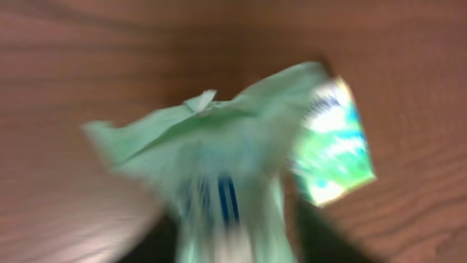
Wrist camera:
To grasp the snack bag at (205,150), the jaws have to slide left.
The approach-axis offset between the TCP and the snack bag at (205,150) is 62 mm.
